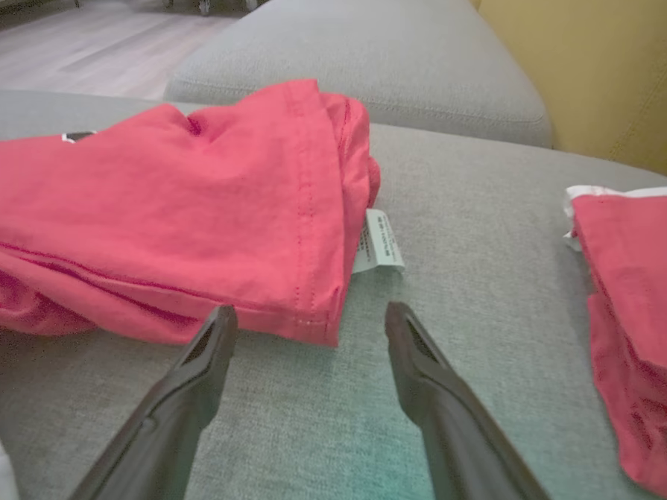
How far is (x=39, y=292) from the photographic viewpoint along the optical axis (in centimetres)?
11.4

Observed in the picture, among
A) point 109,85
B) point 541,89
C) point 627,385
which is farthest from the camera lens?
point 109,85

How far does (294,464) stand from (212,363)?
0.06 m

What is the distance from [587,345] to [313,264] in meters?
0.13

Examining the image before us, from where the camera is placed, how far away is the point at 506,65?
61.3 cm

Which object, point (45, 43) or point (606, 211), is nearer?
point (606, 211)

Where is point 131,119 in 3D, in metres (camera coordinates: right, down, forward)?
(-0.102, -0.066, 0.183)

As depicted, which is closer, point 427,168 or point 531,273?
point 531,273

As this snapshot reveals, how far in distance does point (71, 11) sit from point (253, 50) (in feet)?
8.86

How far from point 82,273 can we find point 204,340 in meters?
0.06

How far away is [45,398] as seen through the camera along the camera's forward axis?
11.7cm

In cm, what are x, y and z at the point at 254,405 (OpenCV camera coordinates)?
(-2.8, 5.5, 12.4)

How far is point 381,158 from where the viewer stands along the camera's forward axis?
0.27 meters

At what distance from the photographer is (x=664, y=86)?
1.337 ft

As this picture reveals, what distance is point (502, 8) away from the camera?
0.97 m

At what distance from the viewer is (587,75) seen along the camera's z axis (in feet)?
1.65

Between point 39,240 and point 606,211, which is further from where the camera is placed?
point 606,211

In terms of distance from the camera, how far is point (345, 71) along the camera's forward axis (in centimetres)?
51.4

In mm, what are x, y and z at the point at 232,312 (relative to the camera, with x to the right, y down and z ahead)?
(-28, 17, 99)

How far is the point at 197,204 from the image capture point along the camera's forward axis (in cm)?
14.1

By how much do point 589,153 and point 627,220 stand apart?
373mm

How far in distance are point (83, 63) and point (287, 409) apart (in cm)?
199.4

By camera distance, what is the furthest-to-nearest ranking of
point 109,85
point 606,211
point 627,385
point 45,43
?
point 45,43
point 109,85
point 606,211
point 627,385
